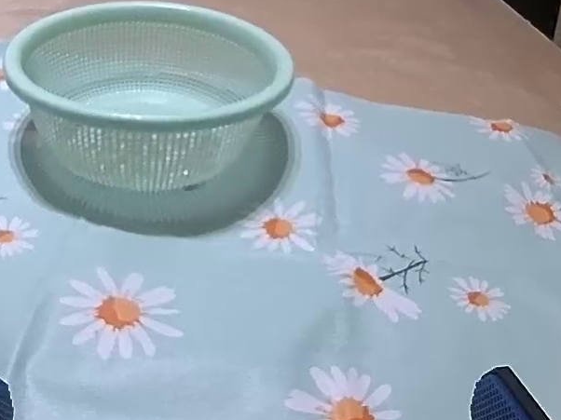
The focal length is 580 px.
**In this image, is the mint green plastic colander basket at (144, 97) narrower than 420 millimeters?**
Yes

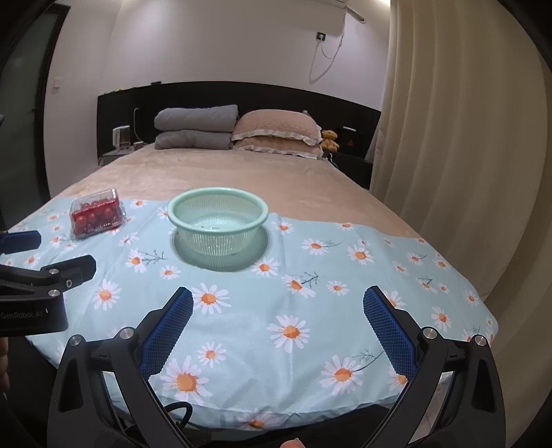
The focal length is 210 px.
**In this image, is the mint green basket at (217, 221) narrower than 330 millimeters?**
Yes

